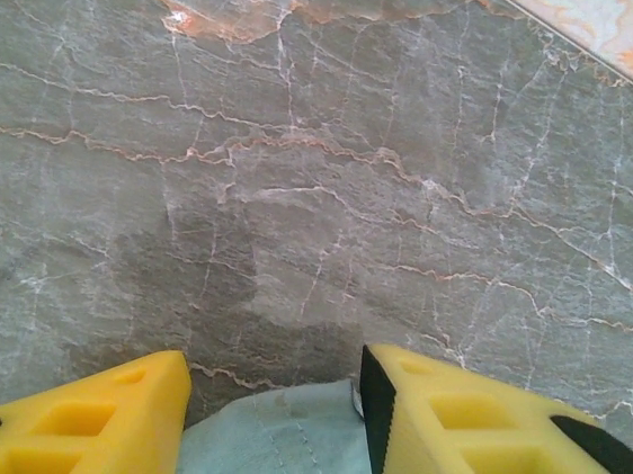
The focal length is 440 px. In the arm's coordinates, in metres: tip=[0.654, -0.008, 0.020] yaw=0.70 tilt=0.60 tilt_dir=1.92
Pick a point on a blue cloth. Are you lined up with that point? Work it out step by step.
Blue cloth: at (306, 428)
Spot straight below the gripper: (270, 366)
Gap right in the image ~ 0.007 m
Gap up in the image ~ -0.012 m
Image right, in the arm's axes = (cos(yaw), sin(yaw)) = (cos(0.70), sin(0.70)) = (0.765, 0.644)
Image up, in the arm's axes = (-sin(yaw), cos(yaw)) = (-0.644, 0.765)
Move = gap right * image right + gap up * image up = 0.007 * (0.765, 0.644) + (-0.012) * (-0.644, 0.765) = (0.013, -0.005) m
Goal = tip + move = (0.654, -0.008) + (0.013, -0.005) = (0.667, -0.013) m
Length of the move = sqrt(0.013**2 + (-0.005)**2) = 0.014 m
Lined up (within 0.02 m)? 0.014 < 0.02, so yes
